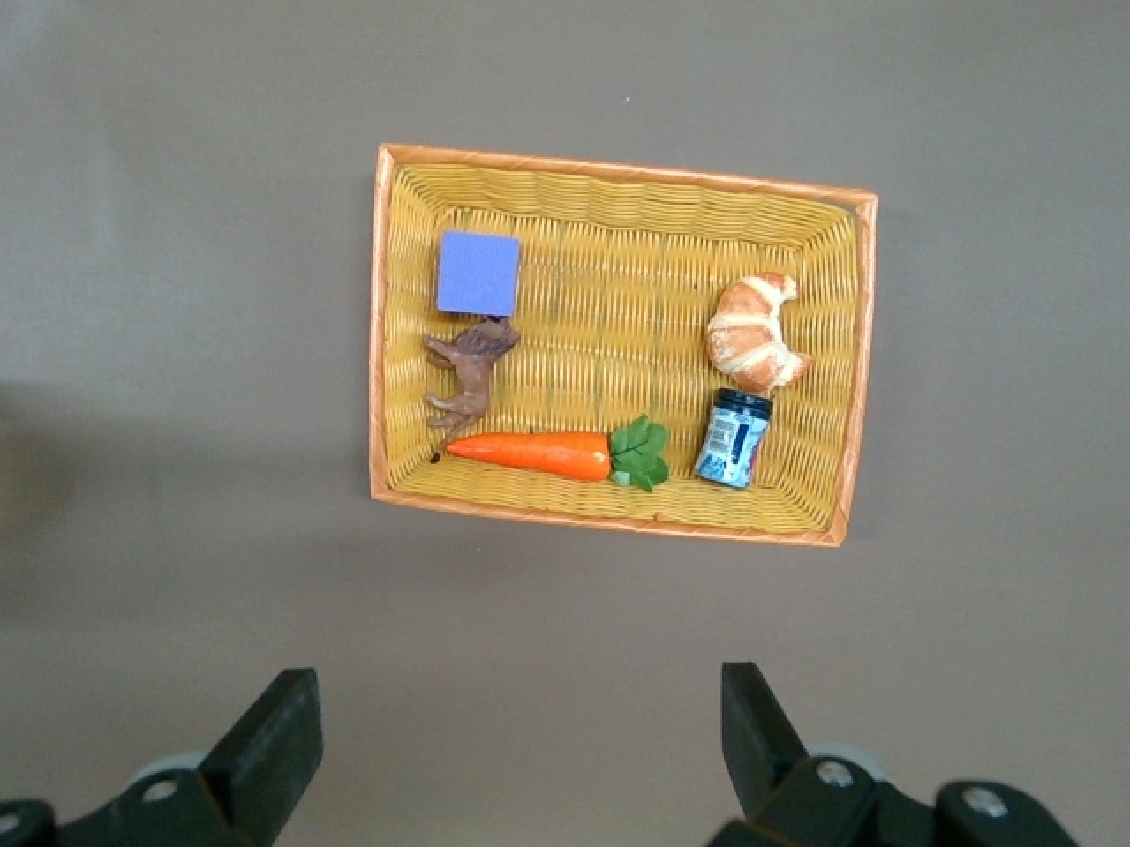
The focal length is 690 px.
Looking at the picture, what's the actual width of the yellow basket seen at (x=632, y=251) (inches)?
My estimate is 15.5 in.

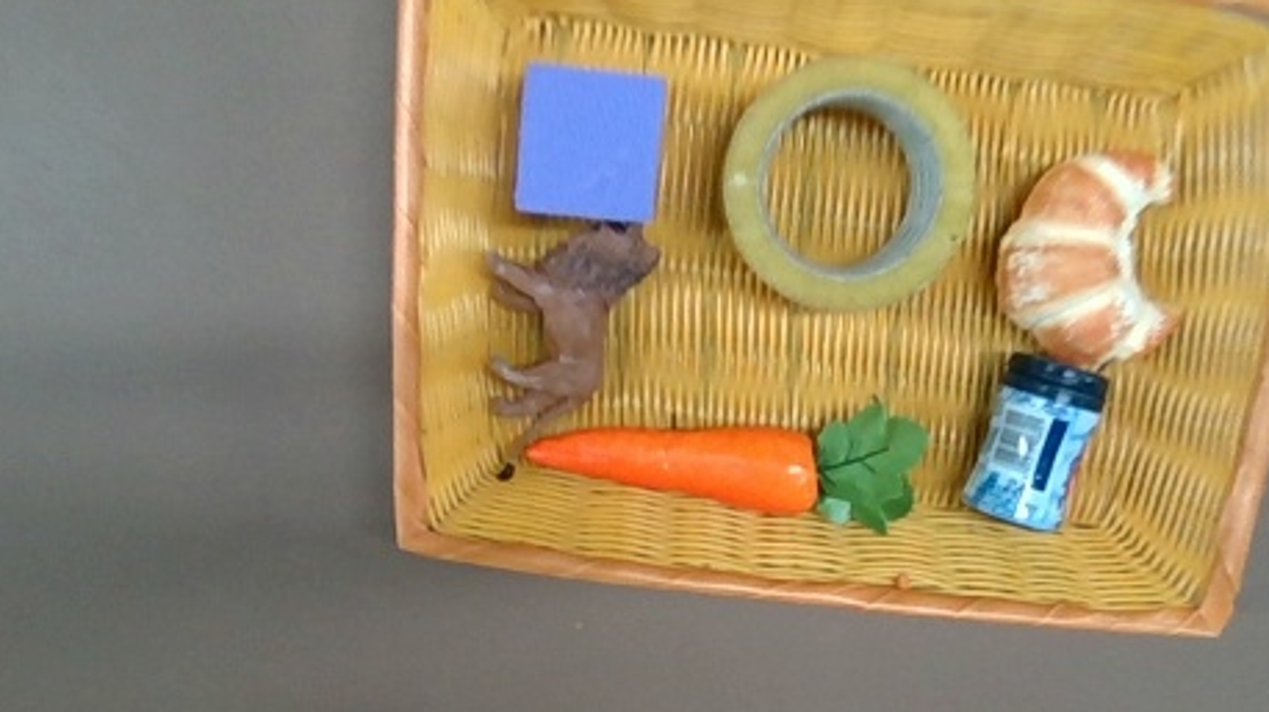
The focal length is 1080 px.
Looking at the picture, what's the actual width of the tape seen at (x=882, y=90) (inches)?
My estimate is 4.3 in.

